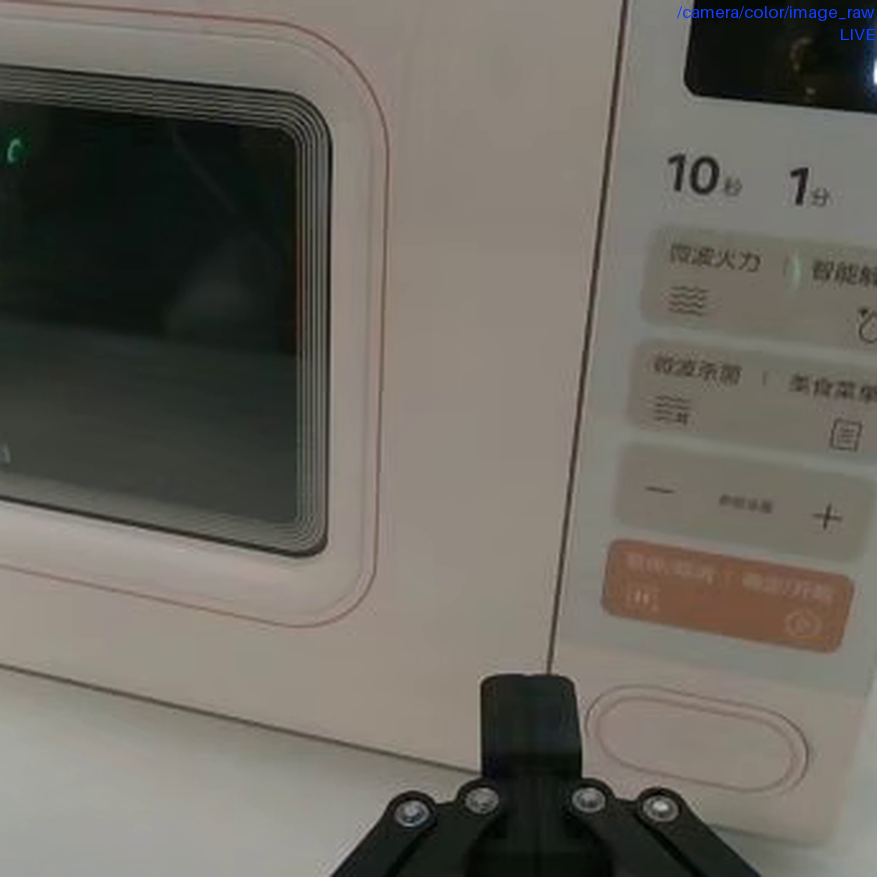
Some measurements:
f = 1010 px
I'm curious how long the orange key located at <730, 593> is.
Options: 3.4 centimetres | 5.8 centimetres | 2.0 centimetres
5.8 centimetres
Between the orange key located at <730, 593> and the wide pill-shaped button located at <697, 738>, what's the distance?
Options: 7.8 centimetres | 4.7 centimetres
4.7 centimetres
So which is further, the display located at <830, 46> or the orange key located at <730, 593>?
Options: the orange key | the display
the orange key
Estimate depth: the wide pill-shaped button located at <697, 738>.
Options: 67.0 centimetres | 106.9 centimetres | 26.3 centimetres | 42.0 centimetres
26.3 centimetres
